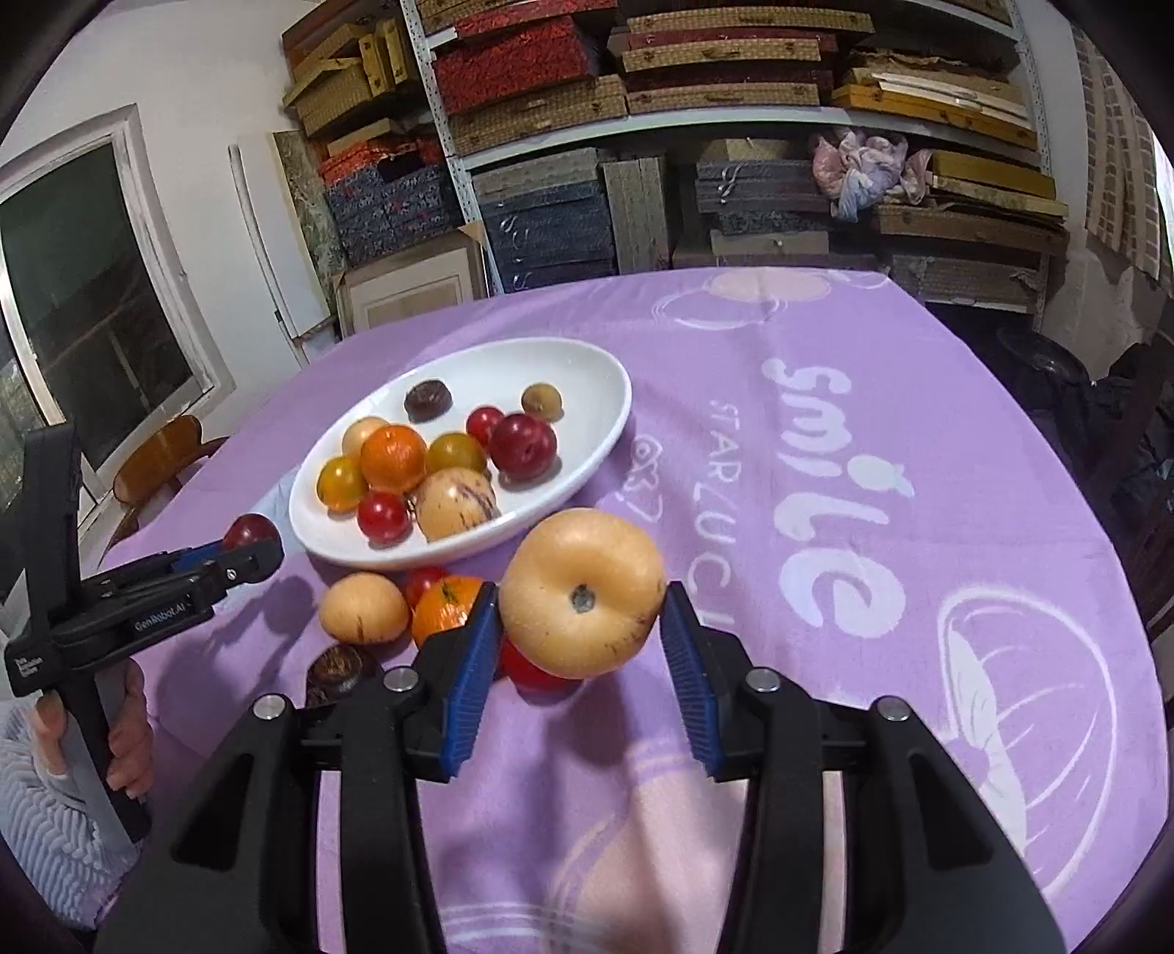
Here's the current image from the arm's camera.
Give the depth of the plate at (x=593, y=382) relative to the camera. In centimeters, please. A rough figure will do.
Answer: about 33 centimeters
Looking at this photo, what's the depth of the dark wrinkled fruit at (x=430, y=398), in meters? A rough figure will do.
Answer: about 0.36 meters
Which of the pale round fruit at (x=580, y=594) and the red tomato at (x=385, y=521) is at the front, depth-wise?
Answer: the pale round fruit
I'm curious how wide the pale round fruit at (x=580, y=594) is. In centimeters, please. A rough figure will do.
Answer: about 4 centimeters
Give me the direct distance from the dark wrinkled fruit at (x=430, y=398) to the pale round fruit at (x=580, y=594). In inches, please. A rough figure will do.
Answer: about 12 inches
